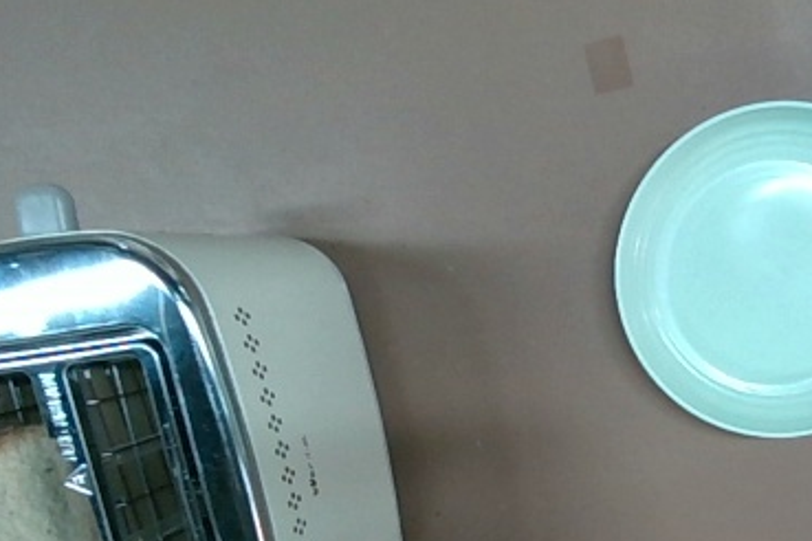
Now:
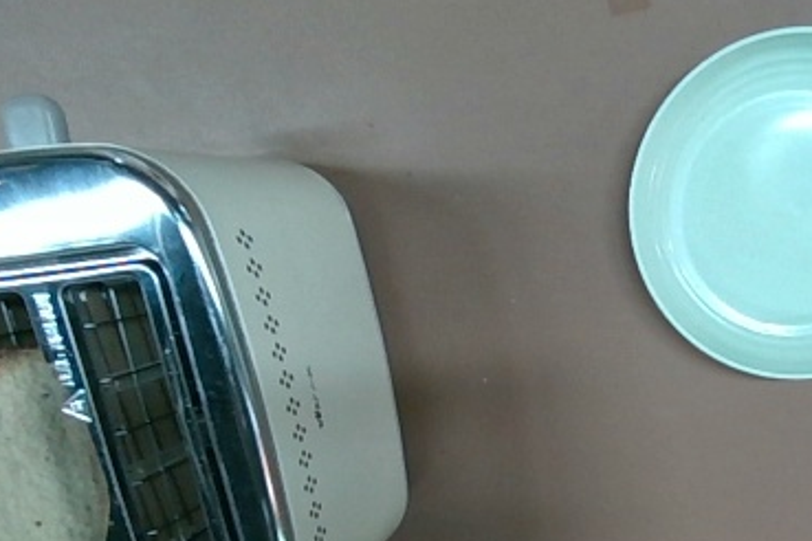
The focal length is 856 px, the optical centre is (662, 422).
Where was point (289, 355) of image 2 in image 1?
[285, 425]
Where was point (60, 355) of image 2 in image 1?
[64, 431]
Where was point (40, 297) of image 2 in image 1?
[46, 377]
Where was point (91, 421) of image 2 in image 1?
[92, 494]
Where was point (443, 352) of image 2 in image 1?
[437, 417]
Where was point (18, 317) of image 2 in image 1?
[25, 395]
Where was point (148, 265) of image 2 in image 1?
[149, 343]
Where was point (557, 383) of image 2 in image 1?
[549, 445]
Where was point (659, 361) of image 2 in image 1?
[648, 422]
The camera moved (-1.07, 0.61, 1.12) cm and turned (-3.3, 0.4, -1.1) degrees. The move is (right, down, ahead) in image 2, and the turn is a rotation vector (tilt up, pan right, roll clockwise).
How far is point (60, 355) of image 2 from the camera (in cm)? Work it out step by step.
Match in image 1: (64, 431)
Lens distortion: too large to triangulate
Depth by eye ~ 36.5 cm
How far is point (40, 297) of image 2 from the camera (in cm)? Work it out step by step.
Match in image 1: (46, 377)
Lens distortion: too large to triangulate
Depth by eye ~ 35.8 cm
